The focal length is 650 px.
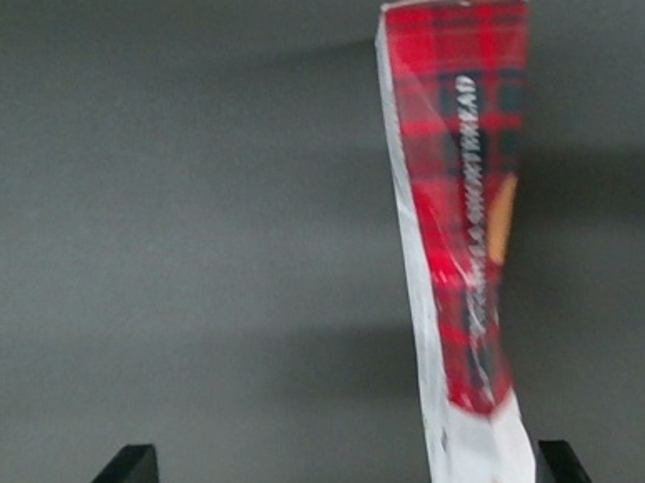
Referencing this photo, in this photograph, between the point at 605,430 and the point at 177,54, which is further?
the point at 605,430

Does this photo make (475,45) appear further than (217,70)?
No

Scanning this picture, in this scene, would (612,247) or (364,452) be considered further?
(364,452)

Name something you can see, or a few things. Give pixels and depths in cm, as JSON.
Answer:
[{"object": "box", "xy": [460, 202], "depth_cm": 17.8}]

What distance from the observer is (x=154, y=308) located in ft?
0.990

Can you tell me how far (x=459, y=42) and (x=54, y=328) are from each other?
227 millimetres

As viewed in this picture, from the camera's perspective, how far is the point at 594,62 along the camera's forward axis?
10.87 inches

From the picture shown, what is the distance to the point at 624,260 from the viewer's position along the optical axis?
29.1cm

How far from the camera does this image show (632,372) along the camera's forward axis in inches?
11.82

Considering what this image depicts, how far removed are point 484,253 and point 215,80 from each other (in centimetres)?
15.5

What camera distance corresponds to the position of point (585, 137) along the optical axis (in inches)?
11.09

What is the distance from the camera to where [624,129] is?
0.920 ft

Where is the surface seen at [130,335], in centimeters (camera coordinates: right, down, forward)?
(-8.6, 4.3, 30.4)

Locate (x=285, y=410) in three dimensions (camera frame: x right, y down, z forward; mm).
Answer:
(-17, 80, 309)

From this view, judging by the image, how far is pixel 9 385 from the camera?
310 millimetres

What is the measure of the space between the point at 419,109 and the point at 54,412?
0.764 feet

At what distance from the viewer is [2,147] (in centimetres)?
29.1

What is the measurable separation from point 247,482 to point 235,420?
0.032 metres
